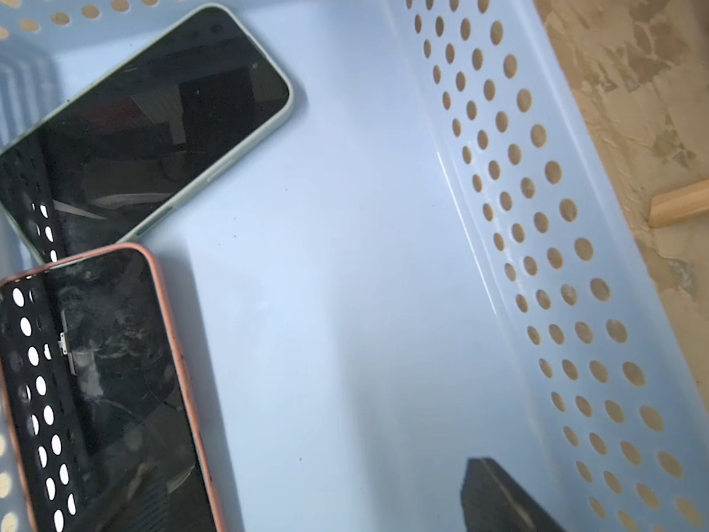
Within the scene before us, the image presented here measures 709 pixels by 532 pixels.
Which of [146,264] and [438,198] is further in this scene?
[438,198]

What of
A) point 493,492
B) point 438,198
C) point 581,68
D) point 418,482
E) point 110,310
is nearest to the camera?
point 493,492

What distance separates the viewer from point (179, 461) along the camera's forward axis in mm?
166

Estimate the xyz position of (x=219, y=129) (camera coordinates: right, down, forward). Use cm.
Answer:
(-7.2, -6.8, 20.3)

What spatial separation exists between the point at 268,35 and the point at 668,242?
0.26 metres

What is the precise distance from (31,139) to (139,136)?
53 mm

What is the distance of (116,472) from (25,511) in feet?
0.14

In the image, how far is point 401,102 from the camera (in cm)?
23.6

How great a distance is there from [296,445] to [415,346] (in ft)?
0.25

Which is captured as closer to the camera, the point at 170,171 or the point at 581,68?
the point at 170,171

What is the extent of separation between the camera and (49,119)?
18.7cm

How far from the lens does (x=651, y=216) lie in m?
0.25

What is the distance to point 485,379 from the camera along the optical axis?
21.4cm

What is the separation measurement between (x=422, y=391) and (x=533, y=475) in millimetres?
68

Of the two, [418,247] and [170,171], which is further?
[418,247]

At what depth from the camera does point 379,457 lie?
197 mm

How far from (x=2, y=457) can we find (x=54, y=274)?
0.07 metres

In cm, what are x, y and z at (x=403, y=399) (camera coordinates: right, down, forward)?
(2.4, 6.2, 20.4)

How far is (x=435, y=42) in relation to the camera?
215 millimetres

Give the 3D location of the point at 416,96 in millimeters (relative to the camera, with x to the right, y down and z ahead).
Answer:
(36, -94, 238)

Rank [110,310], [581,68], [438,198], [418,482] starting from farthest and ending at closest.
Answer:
[581,68] > [438,198] > [418,482] > [110,310]

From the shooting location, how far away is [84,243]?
0.18 meters

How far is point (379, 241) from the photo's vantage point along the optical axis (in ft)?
0.71
